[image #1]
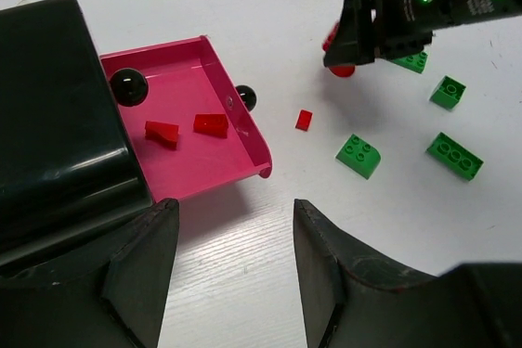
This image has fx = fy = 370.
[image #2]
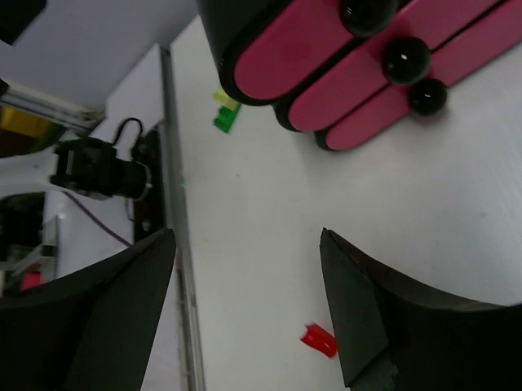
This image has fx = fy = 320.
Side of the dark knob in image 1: left.
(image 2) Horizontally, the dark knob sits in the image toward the right.
